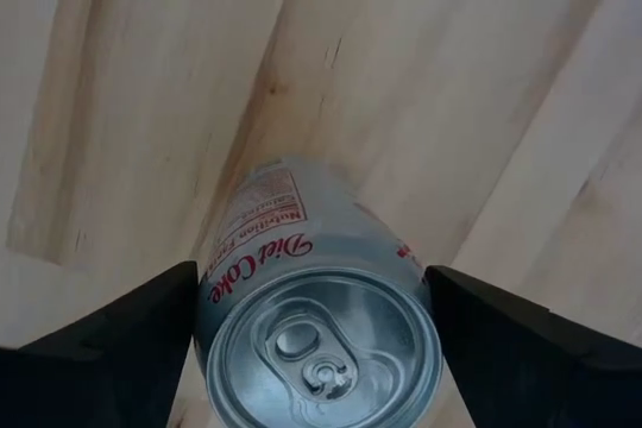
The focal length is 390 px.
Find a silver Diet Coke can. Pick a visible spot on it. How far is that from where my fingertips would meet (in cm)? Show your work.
Where the fingertips would meet: pixel (322, 285), depth: about 11.0 cm
Silver Diet Coke can: pixel (320, 356), depth: about 9.1 cm
Ahead = object depth - fingertip depth = 9.1 - 11.0 = -1.9 cm
Right of the fingertips: about -0.2 cm
Down from the fingertips: about 1.4 cm
Straight-line distance = sqrt(ahead^2 + right^2 + down^2) = sqrt((-1.9)^2 + (-0.2)^2 + 1.4^2) = 2.4 cm
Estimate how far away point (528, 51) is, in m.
0.173
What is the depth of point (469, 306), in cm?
8.6
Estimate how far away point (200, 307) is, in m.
0.095
